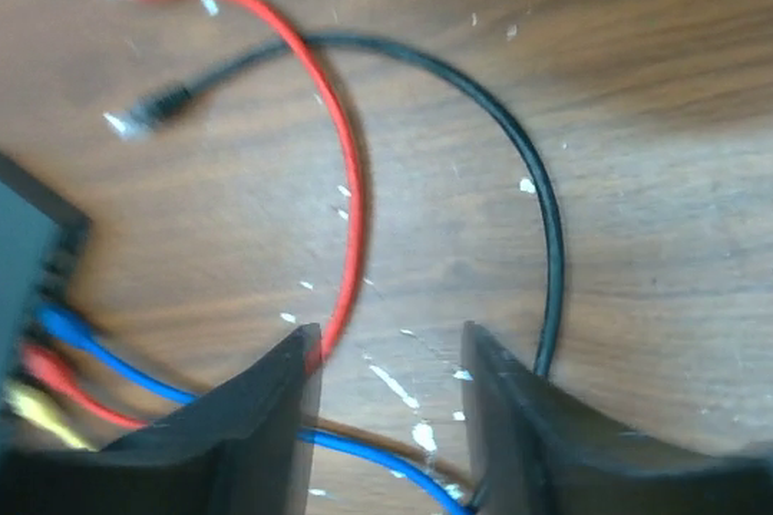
(1) Splitting the photo down the middle, which half would be wrong to throw away if the red plug at (x=43, y=363) is needed, right or left?
Solution: left
(2) Facing the same way as the lens, would the yellow plug at (x=30, y=403) be off to your left or right?
Solution: left
